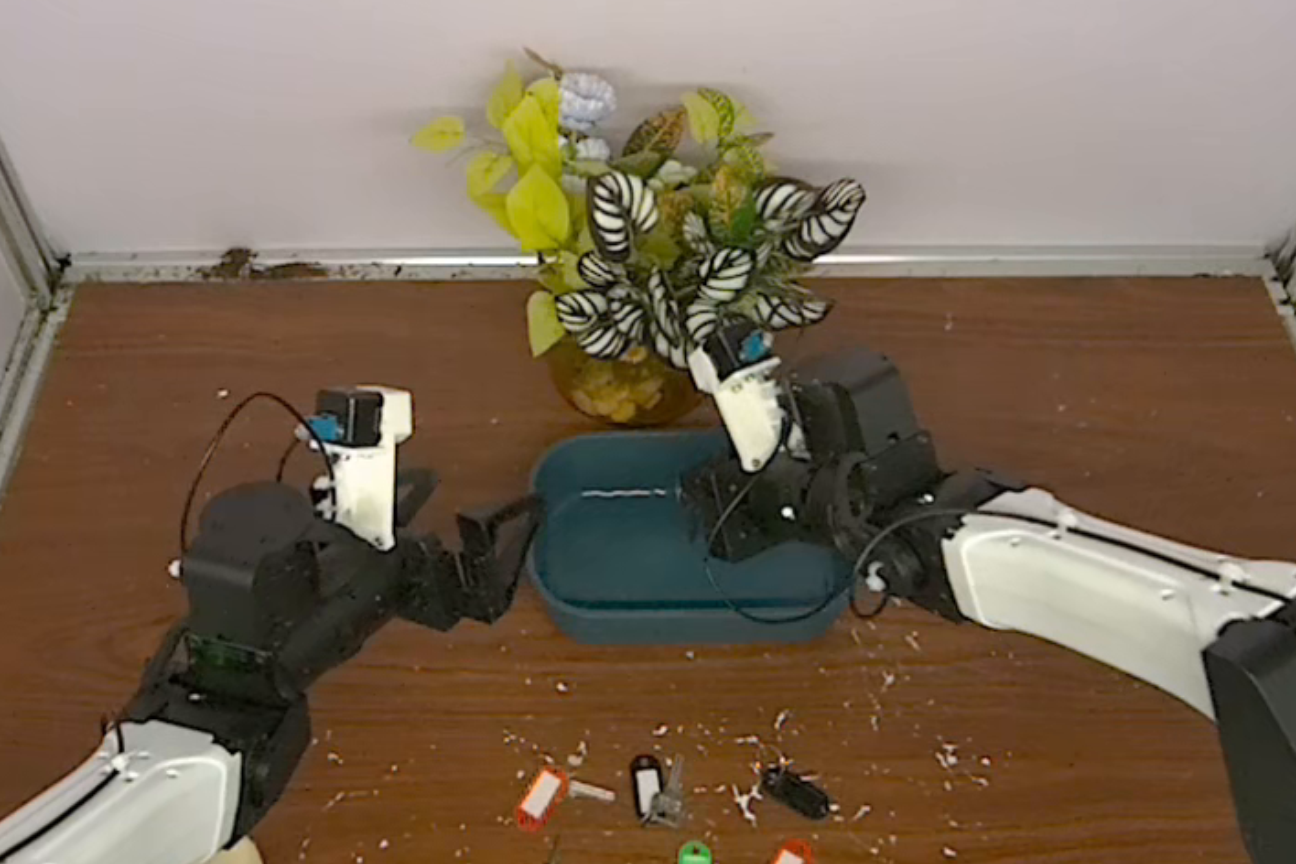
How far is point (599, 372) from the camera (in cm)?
110.0
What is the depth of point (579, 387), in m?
1.125
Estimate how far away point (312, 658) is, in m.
0.726
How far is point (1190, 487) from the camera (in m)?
1.088
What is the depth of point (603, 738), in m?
0.942
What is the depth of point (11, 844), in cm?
51.4
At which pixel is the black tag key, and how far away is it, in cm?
(652, 800), 90.9 cm
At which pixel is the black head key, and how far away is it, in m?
(789, 789), 0.913 m
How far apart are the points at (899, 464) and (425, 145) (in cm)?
47.0
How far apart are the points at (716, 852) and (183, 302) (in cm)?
71.7
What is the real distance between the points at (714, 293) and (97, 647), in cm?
53.5
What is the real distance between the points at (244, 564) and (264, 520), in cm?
3.1
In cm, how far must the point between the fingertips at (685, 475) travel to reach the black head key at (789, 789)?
22.8
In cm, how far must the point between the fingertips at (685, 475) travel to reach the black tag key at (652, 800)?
22.6
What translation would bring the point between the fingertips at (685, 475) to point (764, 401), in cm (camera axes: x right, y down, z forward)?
4.4, -5.4, -9.8
